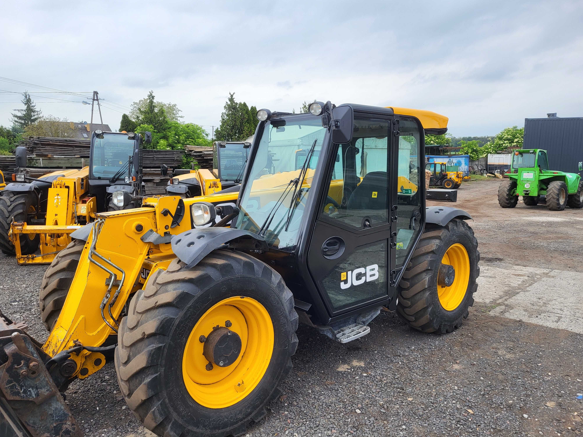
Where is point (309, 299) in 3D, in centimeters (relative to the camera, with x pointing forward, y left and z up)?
(323, -14, -62)

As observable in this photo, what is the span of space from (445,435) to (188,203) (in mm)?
2706

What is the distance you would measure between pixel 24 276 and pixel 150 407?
215 inches

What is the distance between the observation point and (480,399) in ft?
10.2

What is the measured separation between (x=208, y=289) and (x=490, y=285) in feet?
16.3

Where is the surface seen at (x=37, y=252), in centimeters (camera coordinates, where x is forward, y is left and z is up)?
(805, 485, -64)

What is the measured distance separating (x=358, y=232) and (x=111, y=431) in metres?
2.21

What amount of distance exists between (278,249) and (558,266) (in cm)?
618

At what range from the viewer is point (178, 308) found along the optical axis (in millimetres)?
2400

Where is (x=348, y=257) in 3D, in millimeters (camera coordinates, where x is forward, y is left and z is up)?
(3344, -455, -306)

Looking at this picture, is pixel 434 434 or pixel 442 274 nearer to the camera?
pixel 434 434

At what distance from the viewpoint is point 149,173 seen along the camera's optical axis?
12.4m

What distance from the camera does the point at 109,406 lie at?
293cm

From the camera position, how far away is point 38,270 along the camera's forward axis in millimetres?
6933

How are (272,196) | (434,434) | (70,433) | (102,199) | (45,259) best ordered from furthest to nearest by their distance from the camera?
(102,199) → (45,259) → (272,196) → (434,434) → (70,433)

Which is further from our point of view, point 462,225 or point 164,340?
point 462,225

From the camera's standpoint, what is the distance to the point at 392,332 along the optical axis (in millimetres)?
4300

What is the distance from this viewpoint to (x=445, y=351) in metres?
3.90

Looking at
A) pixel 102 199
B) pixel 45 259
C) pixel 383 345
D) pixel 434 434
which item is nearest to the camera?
pixel 434 434

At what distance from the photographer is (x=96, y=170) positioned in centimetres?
881

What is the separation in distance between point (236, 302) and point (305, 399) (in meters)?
0.97

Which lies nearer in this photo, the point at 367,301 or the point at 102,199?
the point at 367,301

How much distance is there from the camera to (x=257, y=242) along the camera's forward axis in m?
3.08
